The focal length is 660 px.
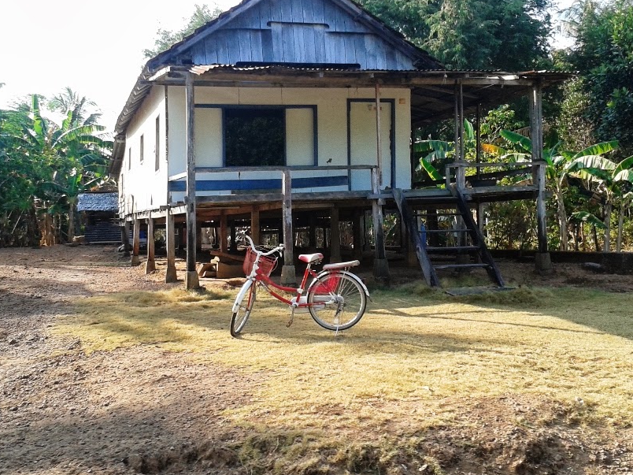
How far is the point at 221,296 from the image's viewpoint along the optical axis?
10.4m

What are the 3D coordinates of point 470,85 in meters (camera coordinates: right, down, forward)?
(2.86, -2.83, 12.33)

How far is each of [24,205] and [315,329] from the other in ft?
84.1

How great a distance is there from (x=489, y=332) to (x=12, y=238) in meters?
30.8

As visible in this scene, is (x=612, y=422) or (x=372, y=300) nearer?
(x=612, y=422)

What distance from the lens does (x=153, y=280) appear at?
13.6 m

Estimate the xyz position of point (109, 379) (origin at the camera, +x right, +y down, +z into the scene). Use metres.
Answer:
(-1.73, 1.18, 5.55)

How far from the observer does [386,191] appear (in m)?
12.4

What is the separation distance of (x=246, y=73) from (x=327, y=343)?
569 centimetres

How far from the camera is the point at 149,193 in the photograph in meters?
15.8

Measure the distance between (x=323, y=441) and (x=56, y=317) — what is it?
5.92 meters

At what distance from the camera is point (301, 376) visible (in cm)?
528

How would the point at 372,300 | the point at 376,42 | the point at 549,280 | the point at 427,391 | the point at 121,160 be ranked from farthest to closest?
the point at 121,160, the point at 376,42, the point at 549,280, the point at 372,300, the point at 427,391

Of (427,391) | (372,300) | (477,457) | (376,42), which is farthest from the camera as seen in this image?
(376,42)

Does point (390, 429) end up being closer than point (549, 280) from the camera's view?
Yes

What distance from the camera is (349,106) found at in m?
13.5

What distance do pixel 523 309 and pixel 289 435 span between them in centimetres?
584

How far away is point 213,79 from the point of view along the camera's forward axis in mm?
10779

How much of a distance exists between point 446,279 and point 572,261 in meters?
3.48

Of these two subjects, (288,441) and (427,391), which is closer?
(288,441)

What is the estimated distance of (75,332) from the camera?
24.9ft

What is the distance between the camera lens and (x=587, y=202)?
64.2 feet

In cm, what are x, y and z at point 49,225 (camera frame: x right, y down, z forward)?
(-1401, -62, 3463)
